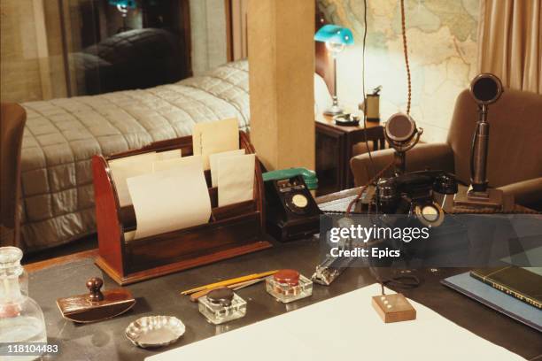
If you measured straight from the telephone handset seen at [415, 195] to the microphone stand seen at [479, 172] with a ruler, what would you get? ~25 centimetres
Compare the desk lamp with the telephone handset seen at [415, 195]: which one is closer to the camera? the telephone handset
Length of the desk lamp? ~37 centimetres
